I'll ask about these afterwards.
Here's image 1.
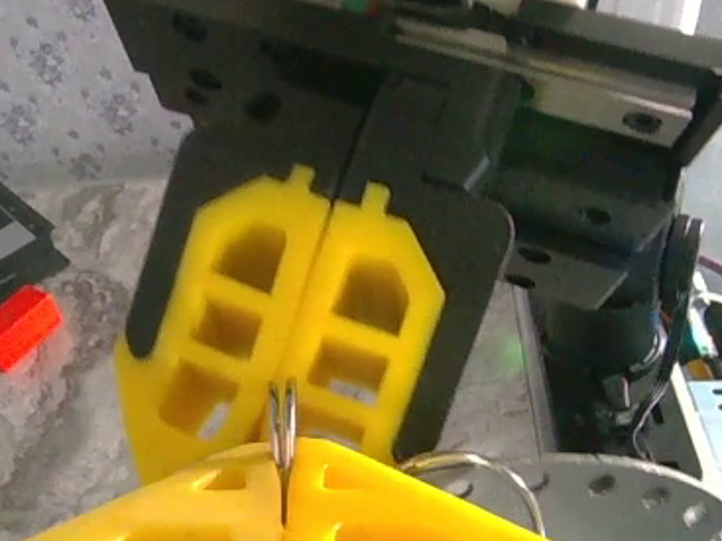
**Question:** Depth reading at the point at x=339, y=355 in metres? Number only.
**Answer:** 0.118

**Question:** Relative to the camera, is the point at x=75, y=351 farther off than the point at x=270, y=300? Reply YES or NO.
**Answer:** YES

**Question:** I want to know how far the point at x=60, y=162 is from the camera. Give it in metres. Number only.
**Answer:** 0.816

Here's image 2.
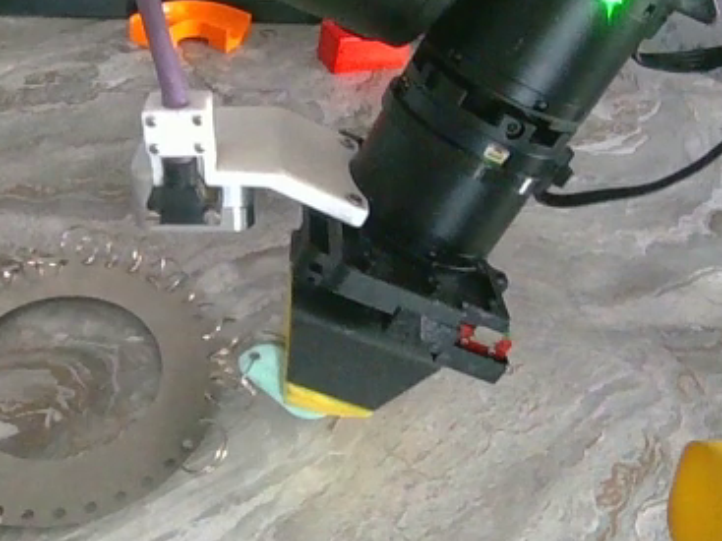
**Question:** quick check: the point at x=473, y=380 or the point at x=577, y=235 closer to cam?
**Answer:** point at x=473, y=380

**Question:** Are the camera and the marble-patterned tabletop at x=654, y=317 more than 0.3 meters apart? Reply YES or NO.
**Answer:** YES

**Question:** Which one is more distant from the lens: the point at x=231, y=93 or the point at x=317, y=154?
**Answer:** point at x=231, y=93

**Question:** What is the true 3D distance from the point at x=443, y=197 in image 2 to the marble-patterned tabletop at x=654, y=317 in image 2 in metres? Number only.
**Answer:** 0.232

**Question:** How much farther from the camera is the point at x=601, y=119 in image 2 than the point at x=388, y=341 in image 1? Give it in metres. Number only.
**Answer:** 0.452

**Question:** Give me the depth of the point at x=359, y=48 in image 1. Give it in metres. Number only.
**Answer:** 0.121

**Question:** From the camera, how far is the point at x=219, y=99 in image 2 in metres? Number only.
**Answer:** 0.499

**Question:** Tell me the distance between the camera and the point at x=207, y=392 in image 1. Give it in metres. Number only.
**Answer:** 0.122

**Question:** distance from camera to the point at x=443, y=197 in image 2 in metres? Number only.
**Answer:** 0.242

